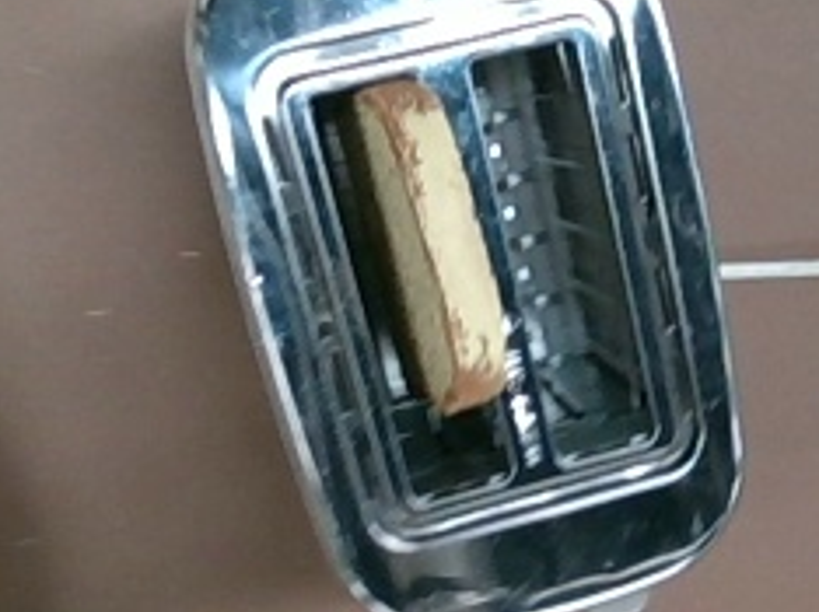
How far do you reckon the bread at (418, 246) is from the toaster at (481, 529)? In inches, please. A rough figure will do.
It's about 4 inches.
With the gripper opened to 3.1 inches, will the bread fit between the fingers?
yes
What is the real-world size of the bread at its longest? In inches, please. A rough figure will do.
Around 4 inches long.
